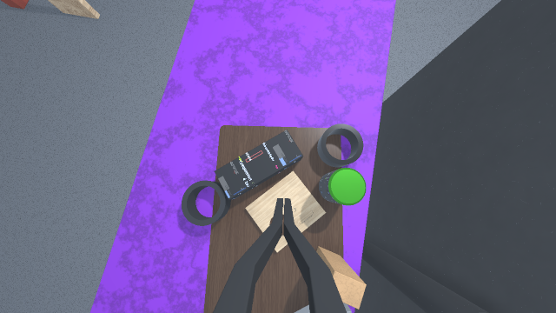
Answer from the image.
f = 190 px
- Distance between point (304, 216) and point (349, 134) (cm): 22.8
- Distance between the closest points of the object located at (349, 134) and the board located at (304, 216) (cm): 7.7
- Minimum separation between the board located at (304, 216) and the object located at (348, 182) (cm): 1.8
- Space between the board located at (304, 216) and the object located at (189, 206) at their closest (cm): 4.0
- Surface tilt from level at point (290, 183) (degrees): 0
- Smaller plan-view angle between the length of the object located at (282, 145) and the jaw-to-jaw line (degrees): 32
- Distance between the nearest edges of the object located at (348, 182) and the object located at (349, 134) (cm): 1.4
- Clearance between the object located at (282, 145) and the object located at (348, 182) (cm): 6.8
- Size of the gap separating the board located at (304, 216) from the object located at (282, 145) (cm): 1.4
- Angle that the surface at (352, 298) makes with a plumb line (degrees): 90
